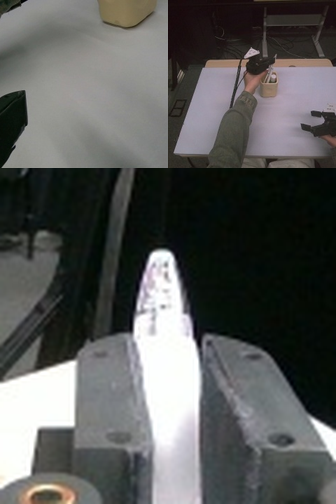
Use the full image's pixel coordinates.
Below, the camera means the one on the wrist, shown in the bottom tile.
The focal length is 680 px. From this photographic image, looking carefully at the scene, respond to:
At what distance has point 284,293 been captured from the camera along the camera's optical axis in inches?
51.91

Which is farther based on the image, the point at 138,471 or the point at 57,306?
the point at 57,306

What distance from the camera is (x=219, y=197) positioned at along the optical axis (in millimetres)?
1367

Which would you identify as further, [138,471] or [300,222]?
[300,222]

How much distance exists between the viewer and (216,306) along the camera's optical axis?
1403 mm

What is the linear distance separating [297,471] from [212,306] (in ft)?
4.393

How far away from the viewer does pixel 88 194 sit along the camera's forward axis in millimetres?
1375

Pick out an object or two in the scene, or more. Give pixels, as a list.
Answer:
- thin white pen-like stick (163, 365)

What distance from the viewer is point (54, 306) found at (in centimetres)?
146.7

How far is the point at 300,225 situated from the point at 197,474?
123.6 centimetres

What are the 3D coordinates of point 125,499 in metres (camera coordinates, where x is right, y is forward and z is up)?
(-0.005, 0.076, -0.019)

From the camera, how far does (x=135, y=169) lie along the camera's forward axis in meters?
1.382

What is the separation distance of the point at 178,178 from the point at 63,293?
341 mm

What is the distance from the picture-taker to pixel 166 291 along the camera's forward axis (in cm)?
10.6

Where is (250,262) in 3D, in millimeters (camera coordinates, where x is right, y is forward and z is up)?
(157, 1350, 143)

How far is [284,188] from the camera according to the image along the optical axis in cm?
128.9
